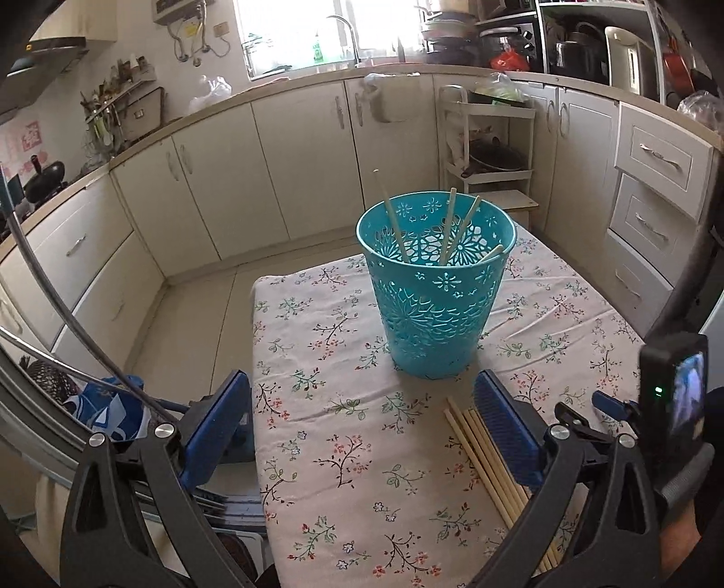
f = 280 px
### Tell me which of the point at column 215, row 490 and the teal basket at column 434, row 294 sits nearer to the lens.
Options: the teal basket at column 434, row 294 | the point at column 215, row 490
the teal basket at column 434, row 294

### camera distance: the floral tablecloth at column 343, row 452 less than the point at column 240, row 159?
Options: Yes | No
Yes

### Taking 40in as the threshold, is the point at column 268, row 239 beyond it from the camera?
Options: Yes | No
Yes

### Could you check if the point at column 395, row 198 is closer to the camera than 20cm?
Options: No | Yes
No

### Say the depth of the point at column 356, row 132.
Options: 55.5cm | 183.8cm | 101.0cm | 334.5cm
101.0cm

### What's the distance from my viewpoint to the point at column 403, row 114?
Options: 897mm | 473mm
897mm

